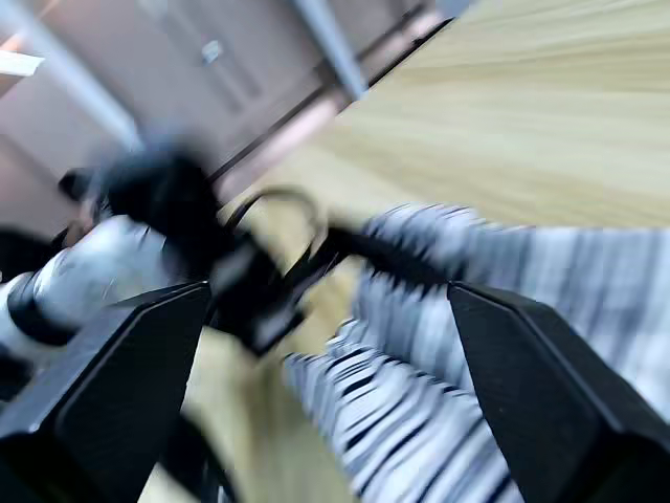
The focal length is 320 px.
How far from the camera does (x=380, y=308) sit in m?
0.21

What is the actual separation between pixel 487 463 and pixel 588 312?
8.3 cm

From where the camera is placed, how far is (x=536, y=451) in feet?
0.20

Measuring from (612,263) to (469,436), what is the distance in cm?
10.9

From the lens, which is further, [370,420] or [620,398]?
[370,420]

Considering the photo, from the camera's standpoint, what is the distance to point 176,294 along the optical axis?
0.08m

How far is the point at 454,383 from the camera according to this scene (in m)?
0.16

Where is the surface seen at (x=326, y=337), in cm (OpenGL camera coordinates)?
(-0.6, -5.1, -23.7)

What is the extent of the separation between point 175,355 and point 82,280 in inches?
6.88

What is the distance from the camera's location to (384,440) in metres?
0.16

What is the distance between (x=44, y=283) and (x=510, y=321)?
0.889 ft

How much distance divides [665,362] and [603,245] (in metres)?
0.07

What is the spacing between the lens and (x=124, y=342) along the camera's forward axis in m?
0.06

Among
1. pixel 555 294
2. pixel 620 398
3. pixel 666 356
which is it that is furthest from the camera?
pixel 555 294

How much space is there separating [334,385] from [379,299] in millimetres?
63

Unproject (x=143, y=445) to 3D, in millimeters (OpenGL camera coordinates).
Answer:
(-40, -37, -67)

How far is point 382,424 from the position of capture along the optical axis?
0.17 m

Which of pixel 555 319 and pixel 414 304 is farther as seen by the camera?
pixel 414 304

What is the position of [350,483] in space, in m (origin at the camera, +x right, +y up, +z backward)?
(0.008, -0.105, -0.157)

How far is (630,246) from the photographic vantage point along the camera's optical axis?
156 mm

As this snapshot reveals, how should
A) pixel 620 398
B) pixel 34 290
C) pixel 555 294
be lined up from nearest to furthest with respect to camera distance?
pixel 620 398, pixel 555 294, pixel 34 290

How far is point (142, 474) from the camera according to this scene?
0.217ft
